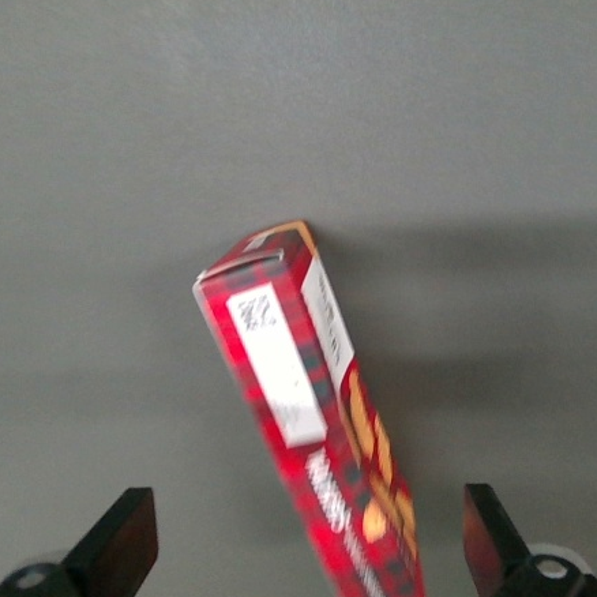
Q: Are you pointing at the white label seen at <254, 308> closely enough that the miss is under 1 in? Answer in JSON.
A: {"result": false}
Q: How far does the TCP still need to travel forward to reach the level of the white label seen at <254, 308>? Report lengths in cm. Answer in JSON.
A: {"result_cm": 6.7}
